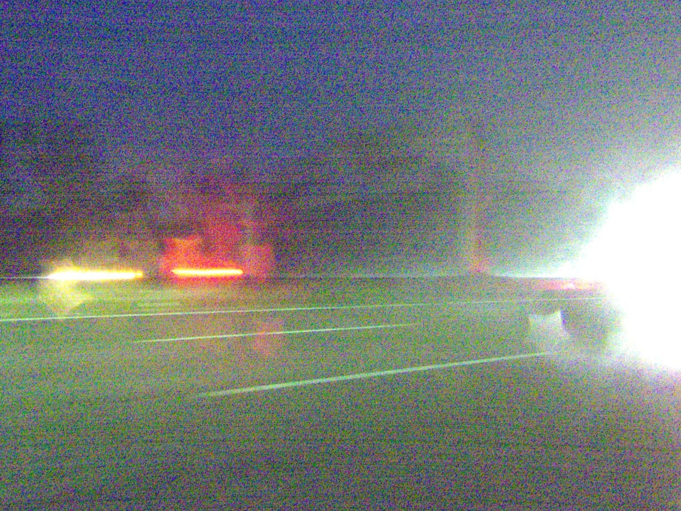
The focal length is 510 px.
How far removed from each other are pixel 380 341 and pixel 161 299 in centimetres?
710

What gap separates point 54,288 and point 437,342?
926 cm

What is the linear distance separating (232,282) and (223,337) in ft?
19.6

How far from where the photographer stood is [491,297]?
2013 cm

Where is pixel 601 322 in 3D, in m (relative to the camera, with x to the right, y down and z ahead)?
(6.19, 1.54, 12.68)

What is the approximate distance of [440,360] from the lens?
747cm

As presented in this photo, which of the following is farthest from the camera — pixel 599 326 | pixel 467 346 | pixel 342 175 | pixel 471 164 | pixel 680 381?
pixel 342 175

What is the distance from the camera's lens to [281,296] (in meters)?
15.6

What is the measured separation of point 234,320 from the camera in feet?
36.4

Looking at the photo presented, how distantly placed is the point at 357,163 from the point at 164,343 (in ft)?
74.8

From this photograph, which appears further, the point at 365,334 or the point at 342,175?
the point at 342,175

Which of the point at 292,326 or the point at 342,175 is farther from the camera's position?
the point at 342,175

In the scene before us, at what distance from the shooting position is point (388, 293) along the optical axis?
18.1 meters

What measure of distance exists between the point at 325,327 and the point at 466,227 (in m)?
13.7

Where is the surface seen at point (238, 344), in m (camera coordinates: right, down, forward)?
(-1.68, 1.40, 8.19)

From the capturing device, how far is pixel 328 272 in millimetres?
20265

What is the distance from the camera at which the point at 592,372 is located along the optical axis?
7.31 metres

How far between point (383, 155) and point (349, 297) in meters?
12.7

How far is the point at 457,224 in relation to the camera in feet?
75.1

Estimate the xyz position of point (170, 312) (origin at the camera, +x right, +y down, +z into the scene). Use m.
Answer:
(-4.19, 1.35, 12.15)

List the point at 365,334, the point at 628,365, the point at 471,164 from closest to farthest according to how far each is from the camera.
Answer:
1. the point at 628,365
2. the point at 365,334
3. the point at 471,164

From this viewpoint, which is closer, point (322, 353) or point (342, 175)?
point (322, 353)

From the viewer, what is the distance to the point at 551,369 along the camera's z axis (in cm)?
733
